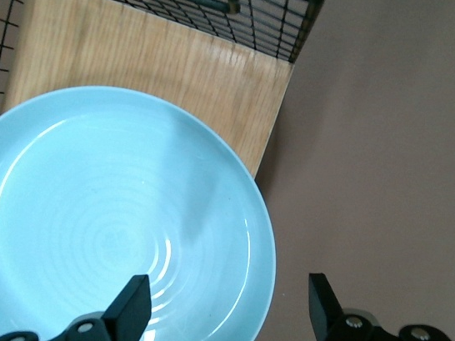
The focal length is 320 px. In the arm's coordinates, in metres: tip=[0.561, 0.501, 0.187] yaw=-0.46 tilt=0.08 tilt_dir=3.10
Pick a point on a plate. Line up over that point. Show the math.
Plate: at (108, 186)
Where the gripper would land: (232, 271)
Error right in the picture: about -0.067 m
Error up in the picture: about 0.047 m
Picture right, in the arm's axes = (cos(yaw), sin(yaw)) = (cos(-0.46), sin(-0.46)) = (0.896, -0.444)
Picture up, in the arm's axes = (-sin(yaw), cos(yaw)) = (0.444, 0.896)
Move = error right * picture right + error up * picture up = -0.067 * (0.896, -0.444) + 0.047 * (0.444, 0.896) = (-0.039, 0.072) m
Goal = tip + move = (0.561, 0.501) + (-0.039, 0.072) = (0.522, 0.573) m
Distance to move = sqrt((-0.039)^2 + 0.072^2) = 0.082 m
Already lined up (within 0.02 m)? 0.082 >= 0.02, so no
